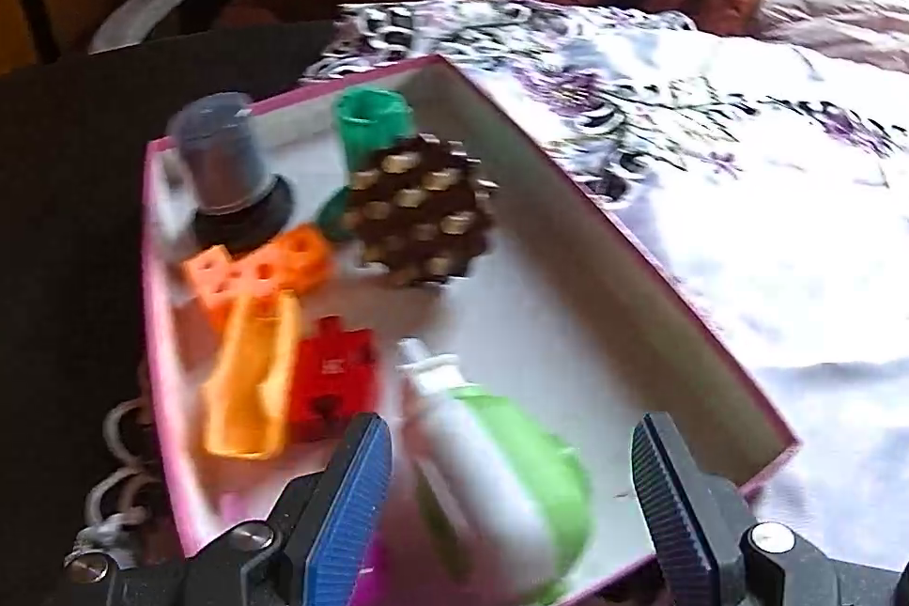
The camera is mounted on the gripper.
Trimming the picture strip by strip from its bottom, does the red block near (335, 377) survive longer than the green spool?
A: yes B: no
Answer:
B
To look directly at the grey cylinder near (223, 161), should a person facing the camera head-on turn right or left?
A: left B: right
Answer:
B
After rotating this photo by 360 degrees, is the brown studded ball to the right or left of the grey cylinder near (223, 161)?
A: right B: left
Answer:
A
